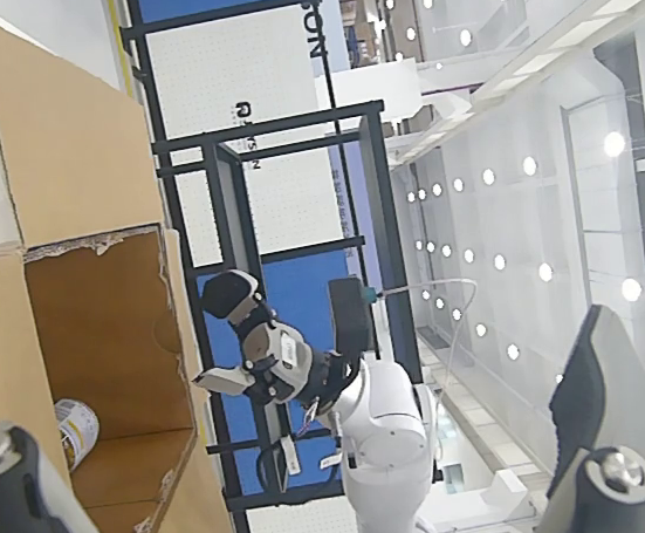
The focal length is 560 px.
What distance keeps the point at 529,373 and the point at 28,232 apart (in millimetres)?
7018

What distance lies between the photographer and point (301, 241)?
3.427m

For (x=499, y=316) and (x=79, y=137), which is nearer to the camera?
(x=79, y=137)

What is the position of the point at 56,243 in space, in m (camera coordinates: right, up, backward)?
(-0.157, 0.014, -0.328)

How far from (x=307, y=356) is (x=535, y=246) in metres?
6.291

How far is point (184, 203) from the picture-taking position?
3346 millimetres

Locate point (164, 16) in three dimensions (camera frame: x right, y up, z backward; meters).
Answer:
(-0.928, 1.464, -3.304)

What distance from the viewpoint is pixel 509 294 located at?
22.377 ft

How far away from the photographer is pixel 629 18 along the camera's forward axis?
4.804 metres

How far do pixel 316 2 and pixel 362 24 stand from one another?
11.725 ft

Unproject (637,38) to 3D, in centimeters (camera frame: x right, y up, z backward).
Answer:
(275.9, 200.0, -491.7)

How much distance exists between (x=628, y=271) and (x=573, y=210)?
81.5 centimetres

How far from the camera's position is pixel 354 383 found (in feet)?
1.812

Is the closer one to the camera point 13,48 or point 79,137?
point 13,48

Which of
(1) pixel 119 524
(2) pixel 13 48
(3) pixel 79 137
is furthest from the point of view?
(1) pixel 119 524

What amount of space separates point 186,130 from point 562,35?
3.610m

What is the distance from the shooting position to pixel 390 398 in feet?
1.915

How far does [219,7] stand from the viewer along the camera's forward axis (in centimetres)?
329.8

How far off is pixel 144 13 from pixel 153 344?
10.667ft

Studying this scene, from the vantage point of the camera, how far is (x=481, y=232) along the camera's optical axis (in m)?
7.033

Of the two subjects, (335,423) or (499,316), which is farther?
(499,316)

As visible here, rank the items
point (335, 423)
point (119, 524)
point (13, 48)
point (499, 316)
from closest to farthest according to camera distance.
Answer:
1. point (13, 48)
2. point (119, 524)
3. point (335, 423)
4. point (499, 316)

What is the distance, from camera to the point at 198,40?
331.2cm
